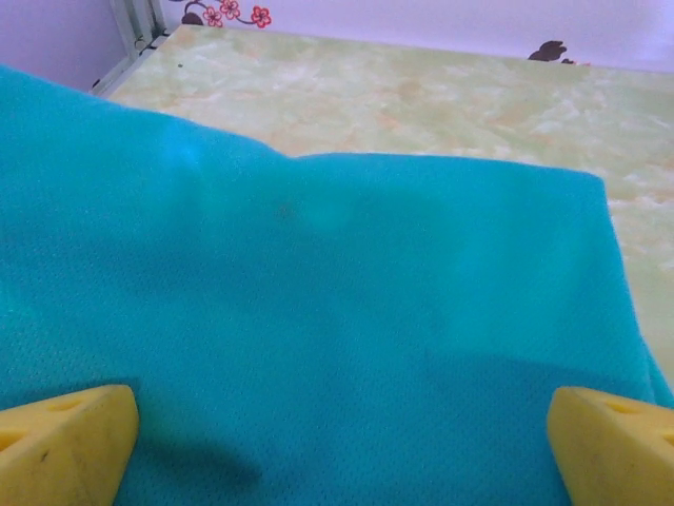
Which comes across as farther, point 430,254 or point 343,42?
point 343,42

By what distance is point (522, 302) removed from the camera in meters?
0.12

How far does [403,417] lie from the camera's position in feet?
0.32

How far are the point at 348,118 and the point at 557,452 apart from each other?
0.814 ft

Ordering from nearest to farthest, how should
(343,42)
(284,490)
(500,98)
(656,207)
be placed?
(284,490)
(656,207)
(500,98)
(343,42)

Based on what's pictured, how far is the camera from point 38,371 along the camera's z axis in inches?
3.74

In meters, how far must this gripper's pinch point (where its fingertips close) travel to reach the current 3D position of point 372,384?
0.01

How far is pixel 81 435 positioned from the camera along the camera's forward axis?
0.08m

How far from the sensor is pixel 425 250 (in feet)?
0.41

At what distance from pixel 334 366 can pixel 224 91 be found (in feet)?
0.88

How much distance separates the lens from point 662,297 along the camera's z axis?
20.1 centimetres

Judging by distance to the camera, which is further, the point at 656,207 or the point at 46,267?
the point at 656,207

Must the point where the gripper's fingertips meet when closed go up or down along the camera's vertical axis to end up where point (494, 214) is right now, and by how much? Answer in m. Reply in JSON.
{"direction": "up", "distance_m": 0.042}

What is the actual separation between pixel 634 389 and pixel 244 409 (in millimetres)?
95

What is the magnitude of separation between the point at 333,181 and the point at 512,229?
0.06 m

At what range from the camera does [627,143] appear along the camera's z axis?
0.938 feet

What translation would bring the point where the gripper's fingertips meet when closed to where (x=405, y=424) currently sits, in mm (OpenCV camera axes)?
(15, 11, 3)

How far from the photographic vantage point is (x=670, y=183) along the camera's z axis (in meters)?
0.26

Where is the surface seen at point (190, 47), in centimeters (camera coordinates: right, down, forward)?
(-12.7, -17.7, 35.5)

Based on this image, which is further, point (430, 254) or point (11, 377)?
point (430, 254)

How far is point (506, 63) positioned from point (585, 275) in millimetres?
305

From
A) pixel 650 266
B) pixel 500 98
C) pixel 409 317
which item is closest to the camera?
pixel 409 317

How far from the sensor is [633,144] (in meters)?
0.28

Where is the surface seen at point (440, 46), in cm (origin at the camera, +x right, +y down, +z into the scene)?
(10.1, -20.1, 40.2)

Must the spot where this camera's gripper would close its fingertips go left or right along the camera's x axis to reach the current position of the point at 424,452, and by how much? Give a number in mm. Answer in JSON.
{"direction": "right", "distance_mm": 19}

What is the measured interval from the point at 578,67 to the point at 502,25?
0.262 ft

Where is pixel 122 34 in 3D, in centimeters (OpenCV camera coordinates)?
(-21.0, -21.4, 40.1)
